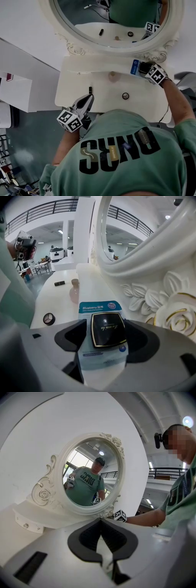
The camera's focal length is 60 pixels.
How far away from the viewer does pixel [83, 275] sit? Approximately 31.3 centimeters.
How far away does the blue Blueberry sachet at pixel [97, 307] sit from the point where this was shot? About 15.3 centimeters.
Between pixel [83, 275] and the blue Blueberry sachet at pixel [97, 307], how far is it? Around 22.9 centimeters.
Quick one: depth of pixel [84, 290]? Somewhere near 21.3 centimeters.
